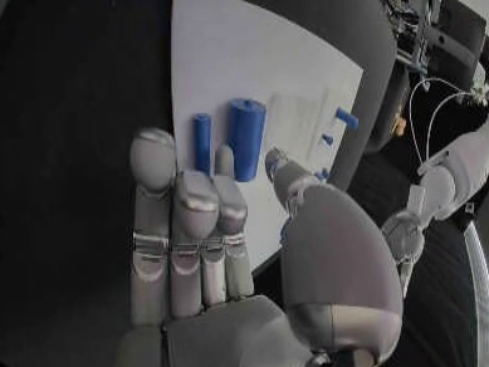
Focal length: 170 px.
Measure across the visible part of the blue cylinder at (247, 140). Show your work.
Real span: about 2.8 cm
Edges: (229, 140), (260, 141)
Span in pixels = sqrt((260 - 229)^2 + (141 - 140)^2) = 31 px
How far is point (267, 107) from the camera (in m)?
0.174
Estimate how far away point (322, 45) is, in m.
0.176
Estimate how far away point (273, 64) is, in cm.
15.1
